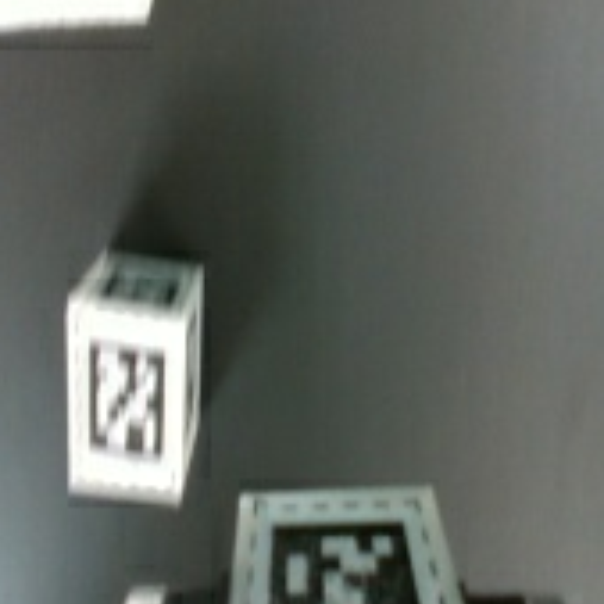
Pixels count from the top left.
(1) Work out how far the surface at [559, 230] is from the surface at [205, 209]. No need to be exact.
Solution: approx 0.11 m
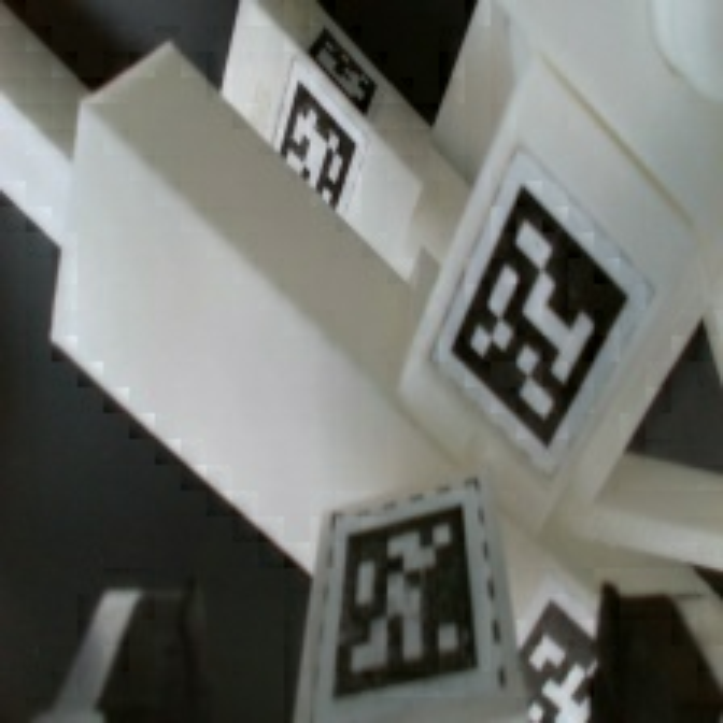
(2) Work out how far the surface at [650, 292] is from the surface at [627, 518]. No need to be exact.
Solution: approx 0.03 m
